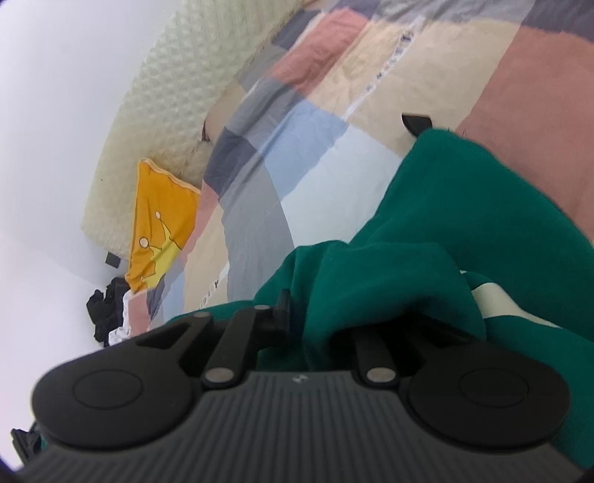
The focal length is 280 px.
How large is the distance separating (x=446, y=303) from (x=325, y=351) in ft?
0.140

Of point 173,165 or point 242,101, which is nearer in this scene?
point 242,101

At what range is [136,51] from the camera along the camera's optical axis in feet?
2.457

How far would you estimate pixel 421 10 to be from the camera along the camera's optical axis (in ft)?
1.123

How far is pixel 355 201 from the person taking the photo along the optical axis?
29.9 centimetres

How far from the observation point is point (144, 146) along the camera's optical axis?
0.911 meters

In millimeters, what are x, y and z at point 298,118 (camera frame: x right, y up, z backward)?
(-7, 237, -555)

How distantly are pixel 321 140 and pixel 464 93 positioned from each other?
25.0 cm

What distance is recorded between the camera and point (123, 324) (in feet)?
3.747

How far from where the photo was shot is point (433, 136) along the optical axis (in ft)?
0.518

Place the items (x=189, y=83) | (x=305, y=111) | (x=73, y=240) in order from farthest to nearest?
1. (x=73, y=240)
2. (x=189, y=83)
3. (x=305, y=111)

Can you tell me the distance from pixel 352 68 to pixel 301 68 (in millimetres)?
131

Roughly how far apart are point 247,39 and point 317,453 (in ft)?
3.324

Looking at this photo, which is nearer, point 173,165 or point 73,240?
point 173,165

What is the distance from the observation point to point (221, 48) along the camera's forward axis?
2.511ft

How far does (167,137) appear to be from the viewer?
90.8 centimetres

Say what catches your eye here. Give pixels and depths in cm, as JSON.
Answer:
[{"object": "sweatshirt", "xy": [445, 208], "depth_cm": 13.6}, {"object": "pillow", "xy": [159, 222], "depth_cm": 92.0}]

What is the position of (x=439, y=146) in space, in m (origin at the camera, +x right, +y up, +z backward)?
(0.086, 0.053, -0.153)
